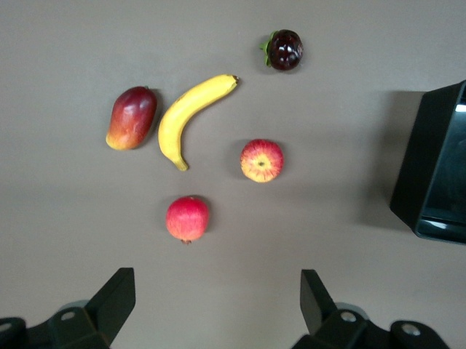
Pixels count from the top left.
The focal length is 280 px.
[request] Which direction, left or right, in the image should the small red-and-yellow streaked apple at (261, 161) be carried to place it onto the plain red pomegranate at (187, 219)?
[A] left
[B] right
[reply] [A]
[request] A list of the two items meant to run from left to right was accidentally written right to left. Which item heads that mistaken list, the curved yellow banana at (186, 117) or the small red-and-yellow streaked apple at (261, 161)?
[A] the small red-and-yellow streaked apple
[B] the curved yellow banana
[reply] [A]
